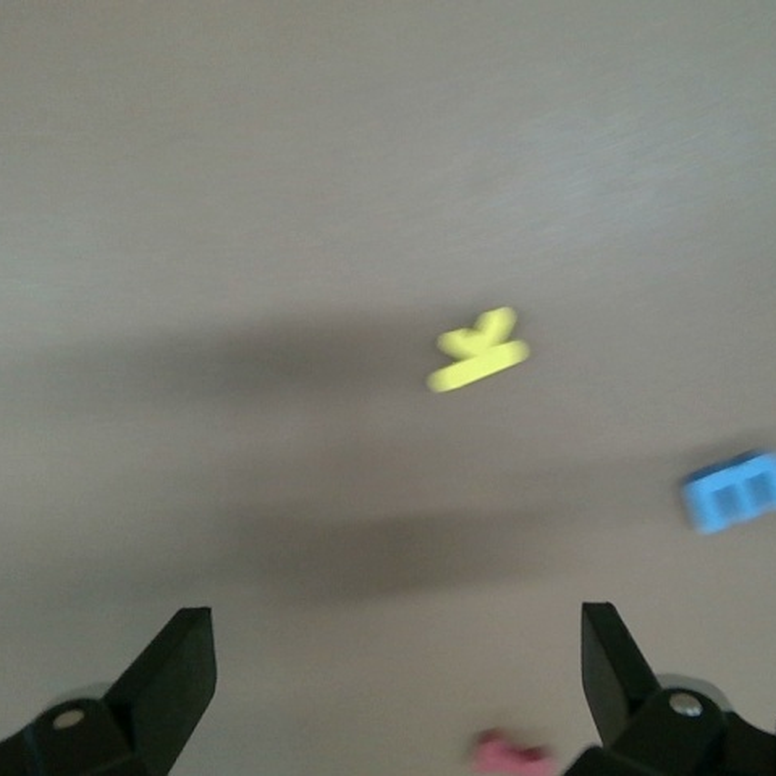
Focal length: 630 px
how much do we translate the arm in the plane normal to the approach direction to target the blue letter at pixel (739, 490)
Roughly is fine.
Answer: right 0.13 meters / up 0.01 meters
What tool-frame translation puts the tip on the yellow letter at pixel (477, 353)? Roughly is fine.
Answer: right 0.03 meters / up 0.07 meters / forward 0.08 meters
how far forward along the tool axis is the blue letter at pixel (739, 490) relative to the finger tips
Roughly is fine.
Answer: 0.08 meters
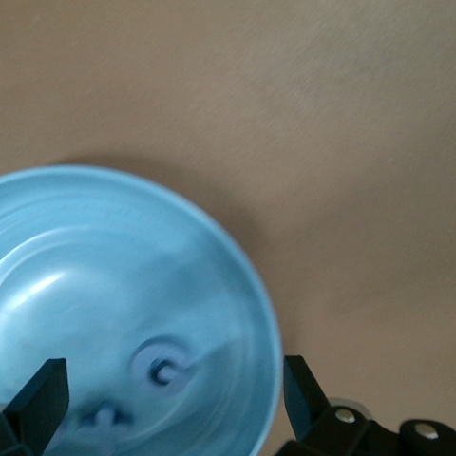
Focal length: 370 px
how much do we translate the arm in the plane normal to the approach direction to target the blue plate at pixel (7, 247)
Roughly is fine.
Answer: left 0.09 meters / up 0.05 meters
how far forward along the tool axis is the blue plate at pixel (7, 247) relative to the finger tips
Roughly is fine.
Answer: 0.03 meters
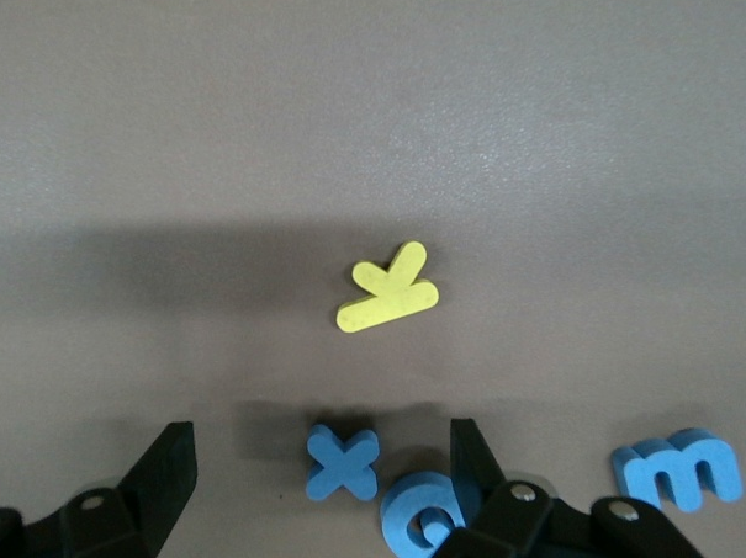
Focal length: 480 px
how much do we translate the arm in the plane normal to the approach direction to target the round blue letter at pixel (419, 522)
Roughly is fine.
Answer: right 0.03 meters / down 0.03 meters
